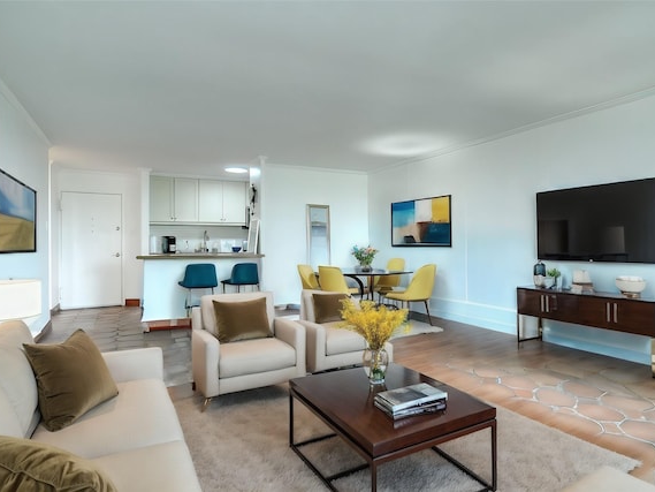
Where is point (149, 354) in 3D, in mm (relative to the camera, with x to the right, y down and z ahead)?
(-1103, 670, 2506)

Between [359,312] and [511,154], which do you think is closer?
[359,312]

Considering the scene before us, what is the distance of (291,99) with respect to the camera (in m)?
3.92

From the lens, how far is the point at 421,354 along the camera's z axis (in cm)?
424

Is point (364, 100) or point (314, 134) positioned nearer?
point (364, 100)

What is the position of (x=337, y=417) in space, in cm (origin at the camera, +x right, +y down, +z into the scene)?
(5, 83, 193)

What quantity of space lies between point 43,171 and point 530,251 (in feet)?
20.6

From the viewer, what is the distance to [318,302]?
12.8 ft

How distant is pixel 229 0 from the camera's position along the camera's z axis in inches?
92.6

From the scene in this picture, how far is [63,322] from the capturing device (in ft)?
21.0

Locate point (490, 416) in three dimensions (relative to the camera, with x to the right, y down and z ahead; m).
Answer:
(0.81, 0.84, 1.95)

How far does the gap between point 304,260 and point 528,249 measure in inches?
151

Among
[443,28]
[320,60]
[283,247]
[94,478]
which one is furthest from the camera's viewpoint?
[283,247]

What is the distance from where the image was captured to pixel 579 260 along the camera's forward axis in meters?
4.33

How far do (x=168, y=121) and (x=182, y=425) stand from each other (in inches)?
132

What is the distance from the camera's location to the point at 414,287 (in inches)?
223

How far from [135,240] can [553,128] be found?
7.38 m

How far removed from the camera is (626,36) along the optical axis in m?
2.74

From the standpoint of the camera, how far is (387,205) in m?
7.45

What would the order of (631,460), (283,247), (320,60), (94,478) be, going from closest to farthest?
1. (94,478)
2. (631,460)
3. (320,60)
4. (283,247)

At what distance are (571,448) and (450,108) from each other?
3263mm

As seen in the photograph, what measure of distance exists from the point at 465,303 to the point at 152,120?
15.6 feet

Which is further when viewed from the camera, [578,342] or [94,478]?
[578,342]
